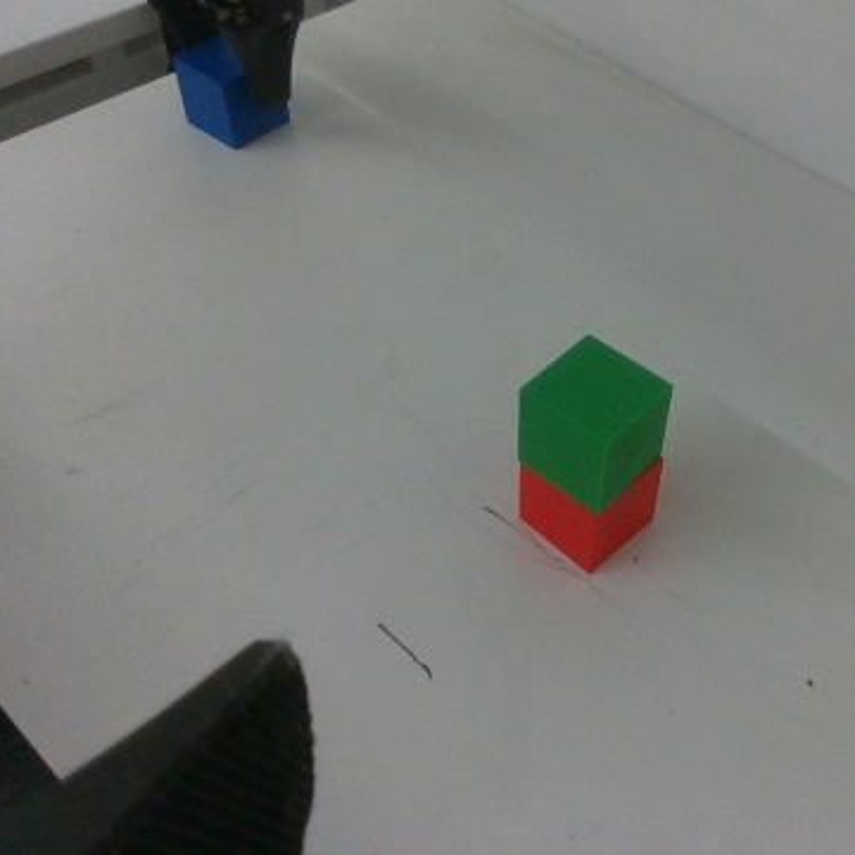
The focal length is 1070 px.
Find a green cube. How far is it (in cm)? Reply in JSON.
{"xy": [597, 400], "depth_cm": 47.1}
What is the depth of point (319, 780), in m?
0.45
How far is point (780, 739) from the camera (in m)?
0.48
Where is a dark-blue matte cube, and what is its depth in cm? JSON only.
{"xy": [222, 108], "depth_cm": 71.6}
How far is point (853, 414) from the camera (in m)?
0.62
